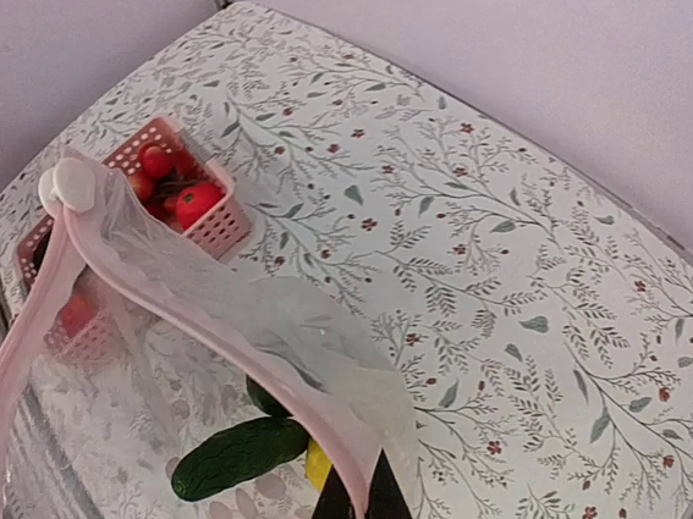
1. How far away from the viewer does the pink lattice basket at (218,230) sit? I need it in centimetres.
44.7 cm from the camera.
2. Could you estimate how far the spot at pixel (241,160) is from the camera? I need it in centimetres.
I'd estimate 54.8 cm.
